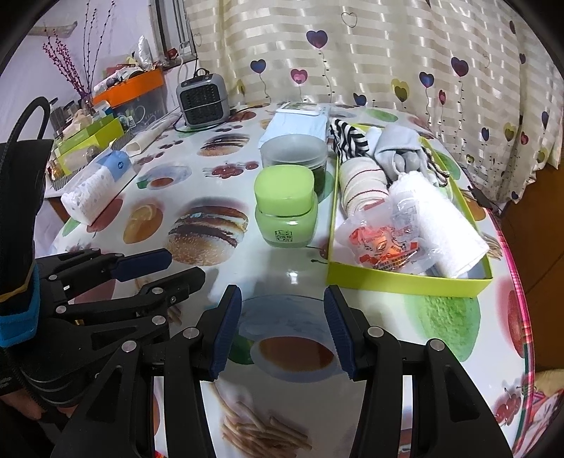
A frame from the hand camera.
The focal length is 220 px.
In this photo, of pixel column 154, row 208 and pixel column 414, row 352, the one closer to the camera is pixel column 414, row 352.
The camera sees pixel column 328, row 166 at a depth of 28.2 cm.
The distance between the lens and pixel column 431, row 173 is 19.2 cm.
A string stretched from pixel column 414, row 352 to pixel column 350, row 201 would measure 14.4 cm.
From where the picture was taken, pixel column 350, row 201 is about 18.5 cm away.
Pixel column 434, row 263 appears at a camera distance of 13.3 cm.
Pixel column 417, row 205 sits 15.0 cm from the camera.
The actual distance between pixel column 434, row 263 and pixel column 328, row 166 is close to 19.6 cm.
